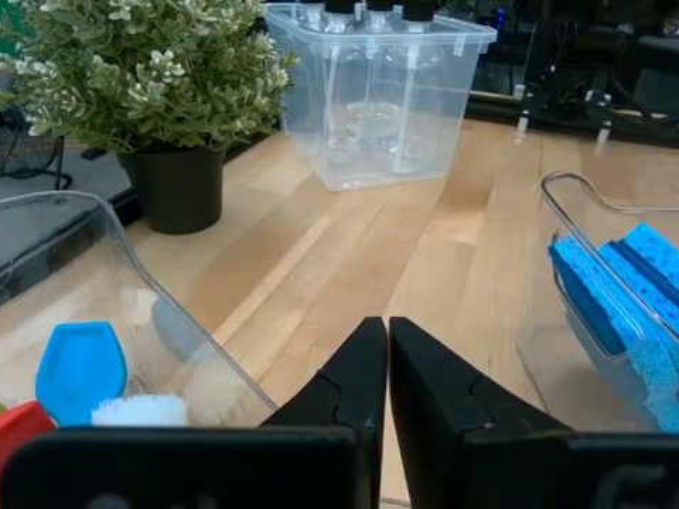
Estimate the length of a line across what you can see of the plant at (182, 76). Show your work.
Actual span ≈ 17.6 cm
Opposite edges: (16, 76), (287, 76)
Span in the image = 287 − 16 = 271 px
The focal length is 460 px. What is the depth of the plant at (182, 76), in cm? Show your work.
Depth = focal length × actual span / span in the image = 460 × 17.6 / 271 = 29.9 cm
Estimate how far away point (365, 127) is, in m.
0.442
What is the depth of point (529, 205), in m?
0.467
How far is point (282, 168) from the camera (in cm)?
51.7
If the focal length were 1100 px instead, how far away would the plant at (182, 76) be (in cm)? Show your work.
Depth = focal length × actual span / span in the image = 1100 × 17.6 / 271 = 71.4 cm
